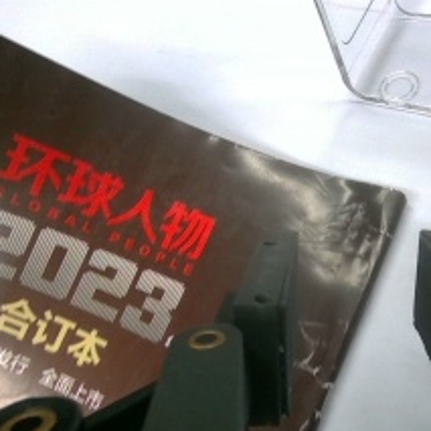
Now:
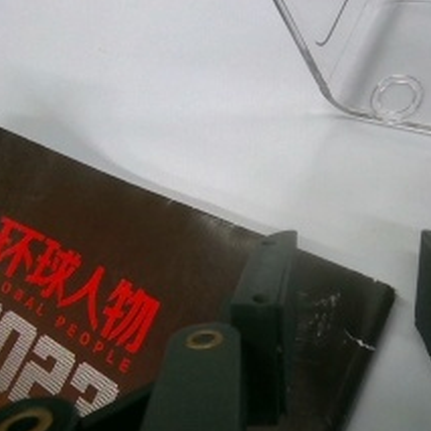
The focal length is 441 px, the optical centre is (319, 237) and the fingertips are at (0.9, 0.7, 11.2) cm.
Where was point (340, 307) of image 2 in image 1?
[364, 212]
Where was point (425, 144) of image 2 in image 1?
[420, 122]
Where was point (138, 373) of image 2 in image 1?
[200, 274]
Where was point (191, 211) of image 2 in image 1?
[233, 145]
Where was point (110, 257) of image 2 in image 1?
[157, 181]
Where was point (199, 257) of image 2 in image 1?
[247, 184]
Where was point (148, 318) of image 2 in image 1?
[206, 232]
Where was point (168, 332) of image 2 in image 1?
[227, 243]
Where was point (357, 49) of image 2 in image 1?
[370, 51]
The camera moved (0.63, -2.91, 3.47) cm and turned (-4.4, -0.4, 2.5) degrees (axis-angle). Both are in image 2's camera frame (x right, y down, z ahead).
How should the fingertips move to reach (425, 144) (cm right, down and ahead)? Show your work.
Same point in image 1: (420, 122)
Lens distortion: small
Without the rotation = (420, 122) rotated by (4.4, 0.4, -2.5) degrees = (420, 80)
Shift in y = 80 - 144 = -64 px
Pixels from centre = 80 - 237 = -157 px
Depth = (focal length · move down - pixels from centre · move ahead) / shift = (441 · (-2.91) - (-157) · 3.47) / (-64) = (-1283.31 - (-544.79)) / (-64) = -738.52 / (-64) = 11.5 cm
Right of the camera = (x - centre x) · depth / focal length = (425 - 319) · 11.5 / 441 = 2.8 cm
Down from the camera = (y - centre y) · depth / focal length = (144 - 237) · 11.5 / 441 = -2.4 cm
Offset = (right, down, depth) - fingertips = (2.8, -2.4, 11.5) - (0.9, 0.7, 11.2) = (1.9, -3.1, 0.3) cm
Between the fingers? no
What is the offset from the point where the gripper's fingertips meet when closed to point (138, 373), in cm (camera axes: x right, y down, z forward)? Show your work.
Same point in image 1: (200, 274)
Lens distortion: small
Without the rotation = (200, 274) rotated by (4.4, 0.4, -2.5) degrees = (205, 245)
Shift in y = 245 - 373 = -128 px
Pixels from centre = 245 - 237 = 8 px
Depth = (focal length · move down - pixels from centre · move ahead) / shift = (441 · (-2.91) - 8 · 3.47) / (-128) = (-1283.31 - 27.76) / (-128) = -1311.07 / (-128) = 10.2 cm
Right of the camera = (x - centre x) · depth / focal length = (138 - 319) · 10.2 / 441 = -4.2 cm
Down from the camera = (y - centre y) · depth / focal length = (373 - 237) · 10.2 / 441 = 3.1 cm
Offset = (right, down, depth) - fingertips = (-4.2, 3.1, 10.2) - (0.9, 0.7, 11.2) = (-5.1, 2.4, -1.0) cm
Between the fingers? no
